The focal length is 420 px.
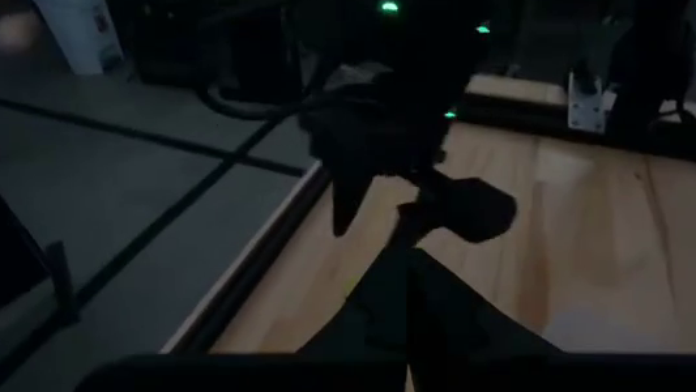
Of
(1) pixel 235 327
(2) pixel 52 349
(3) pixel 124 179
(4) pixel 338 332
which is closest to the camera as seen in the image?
(4) pixel 338 332

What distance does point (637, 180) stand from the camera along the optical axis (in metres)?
0.529

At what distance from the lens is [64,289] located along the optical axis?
4.885ft

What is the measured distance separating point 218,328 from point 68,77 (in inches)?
128.68

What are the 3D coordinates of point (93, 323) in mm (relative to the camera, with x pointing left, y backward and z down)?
(834, -1415, 418)

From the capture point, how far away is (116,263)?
161.8cm

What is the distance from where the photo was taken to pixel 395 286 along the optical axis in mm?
81

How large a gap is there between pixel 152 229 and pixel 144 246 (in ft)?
0.307

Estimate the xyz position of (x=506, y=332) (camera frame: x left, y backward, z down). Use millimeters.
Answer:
(-24, -63, 21)

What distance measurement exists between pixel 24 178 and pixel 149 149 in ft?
1.866

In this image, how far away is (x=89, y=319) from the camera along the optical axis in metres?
1.425

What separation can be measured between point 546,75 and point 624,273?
2.259 metres

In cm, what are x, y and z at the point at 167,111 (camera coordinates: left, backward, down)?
(105.2, -251.4, -49.3)

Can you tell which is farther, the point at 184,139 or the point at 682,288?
the point at 184,139

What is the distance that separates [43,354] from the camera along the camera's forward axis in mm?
1333

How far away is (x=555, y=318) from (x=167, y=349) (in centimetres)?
35.0

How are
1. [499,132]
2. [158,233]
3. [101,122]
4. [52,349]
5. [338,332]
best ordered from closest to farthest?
[338,332], [499,132], [52,349], [158,233], [101,122]

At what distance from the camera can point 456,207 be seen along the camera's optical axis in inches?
10.40

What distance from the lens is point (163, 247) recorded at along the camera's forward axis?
1.666 metres

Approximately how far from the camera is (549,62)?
246.6 cm

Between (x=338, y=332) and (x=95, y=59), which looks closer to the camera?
(x=338, y=332)

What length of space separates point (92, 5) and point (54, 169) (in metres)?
1.255

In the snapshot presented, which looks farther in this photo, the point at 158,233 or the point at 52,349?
the point at 158,233
